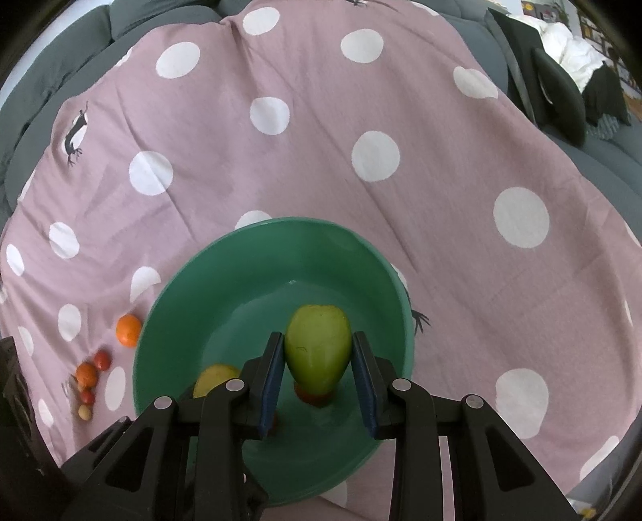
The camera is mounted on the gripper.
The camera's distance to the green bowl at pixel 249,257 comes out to 219 millimeters.
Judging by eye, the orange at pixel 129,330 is 253 millimeters from the camera.
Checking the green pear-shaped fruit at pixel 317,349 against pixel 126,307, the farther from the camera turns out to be pixel 126,307.
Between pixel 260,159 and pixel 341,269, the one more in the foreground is pixel 341,269.
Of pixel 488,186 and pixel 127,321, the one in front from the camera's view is pixel 488,186.
